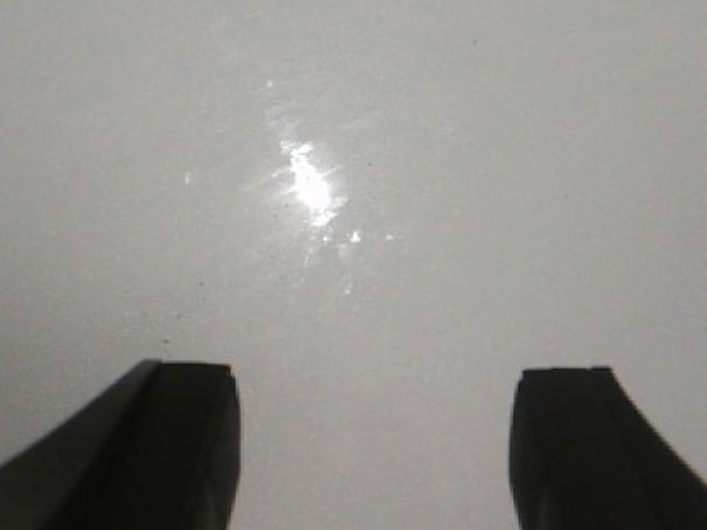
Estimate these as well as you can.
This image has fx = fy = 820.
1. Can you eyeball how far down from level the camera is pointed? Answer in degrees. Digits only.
66
